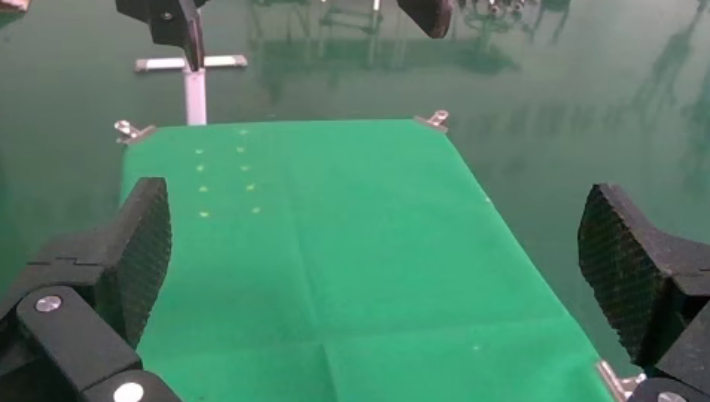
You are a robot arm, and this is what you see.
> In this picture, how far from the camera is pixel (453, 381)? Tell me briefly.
78.7 cm or so.
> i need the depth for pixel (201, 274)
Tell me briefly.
Close to 93.1 cm.
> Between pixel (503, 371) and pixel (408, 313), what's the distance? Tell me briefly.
About 14.4 cm apart.
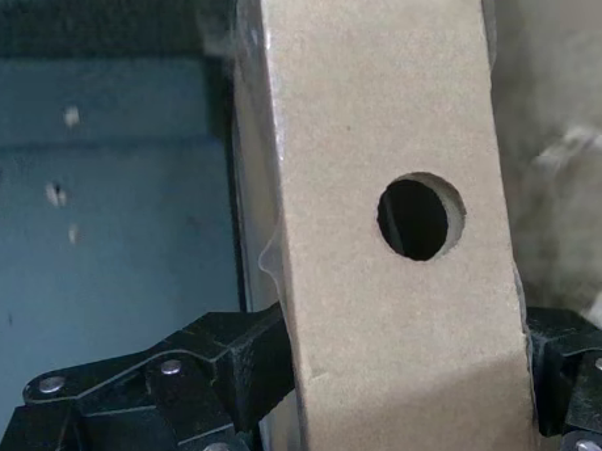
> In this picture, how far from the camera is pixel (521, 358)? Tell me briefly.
11.8 cm or so.
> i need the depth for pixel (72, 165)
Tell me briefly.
Close to 28.5 cm.
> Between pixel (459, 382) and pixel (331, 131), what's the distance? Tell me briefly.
About 5.9 cm apart.
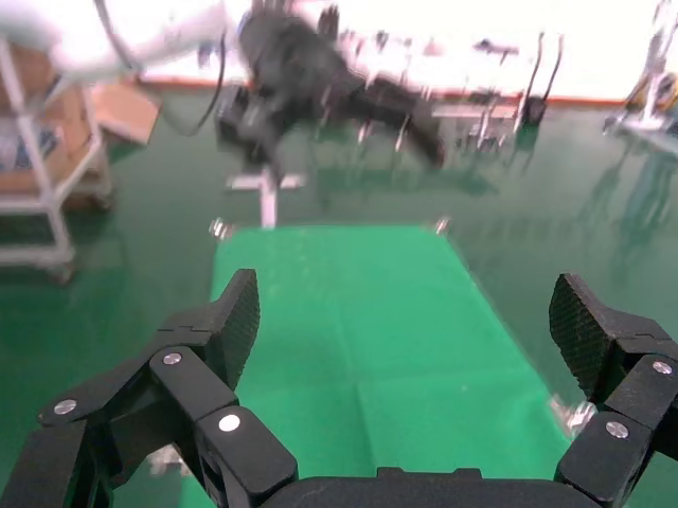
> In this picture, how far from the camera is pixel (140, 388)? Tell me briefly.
10.2 cm or so.
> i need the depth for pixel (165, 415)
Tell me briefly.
Close to 10.1 cm.
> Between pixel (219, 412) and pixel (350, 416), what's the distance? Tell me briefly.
About 67.4 cm apart.
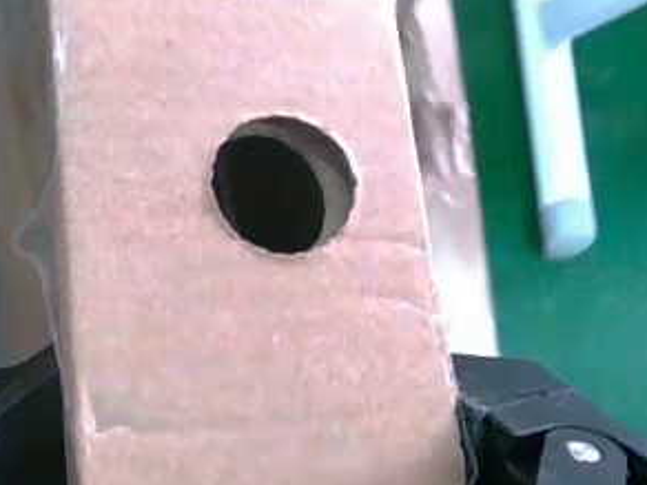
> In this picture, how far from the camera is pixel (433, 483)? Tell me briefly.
12.5 cm or so.
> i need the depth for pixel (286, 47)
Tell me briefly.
Close to 13.1 cm.
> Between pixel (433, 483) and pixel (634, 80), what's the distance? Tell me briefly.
About 128.8 cm apart.
